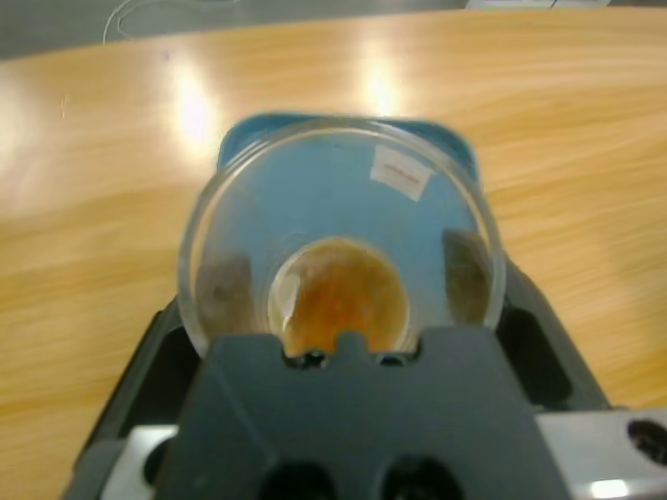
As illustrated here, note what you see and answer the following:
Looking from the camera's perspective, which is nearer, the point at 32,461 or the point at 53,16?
the point at 32,461

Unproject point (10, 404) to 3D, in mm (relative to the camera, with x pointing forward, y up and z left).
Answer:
(153, -70, 171)

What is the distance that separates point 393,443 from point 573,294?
0.671 feet

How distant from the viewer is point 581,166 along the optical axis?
0.227 m

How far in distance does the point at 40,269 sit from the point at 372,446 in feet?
0.743

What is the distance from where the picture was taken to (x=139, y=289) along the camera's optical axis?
6.93 inches

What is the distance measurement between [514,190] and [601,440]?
0.676ft

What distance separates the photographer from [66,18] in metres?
1.194

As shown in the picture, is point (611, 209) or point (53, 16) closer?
point (611, 209)

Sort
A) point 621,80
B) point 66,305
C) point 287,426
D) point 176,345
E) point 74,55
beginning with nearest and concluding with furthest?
point 287,426 → point 176,345 → point 66,305 → point 74,55 → point 621,80

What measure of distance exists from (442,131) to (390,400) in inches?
8.49

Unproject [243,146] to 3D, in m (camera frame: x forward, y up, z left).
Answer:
(0.204, 0.082, 0.064)

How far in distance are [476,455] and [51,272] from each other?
232 mm

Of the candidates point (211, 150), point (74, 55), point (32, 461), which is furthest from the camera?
point (74, 55)

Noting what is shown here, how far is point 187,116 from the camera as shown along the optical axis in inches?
8.59

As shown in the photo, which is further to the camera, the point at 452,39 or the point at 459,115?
the point at 452,39

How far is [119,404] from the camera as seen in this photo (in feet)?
0.212

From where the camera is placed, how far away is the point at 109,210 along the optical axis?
0.191 metres

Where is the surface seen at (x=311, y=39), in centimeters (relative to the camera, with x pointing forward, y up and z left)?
(25.3, 19.0, 2.4)

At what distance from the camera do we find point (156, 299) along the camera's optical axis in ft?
0.572

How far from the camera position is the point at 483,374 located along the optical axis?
0.050 metres

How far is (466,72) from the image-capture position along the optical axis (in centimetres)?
25.2
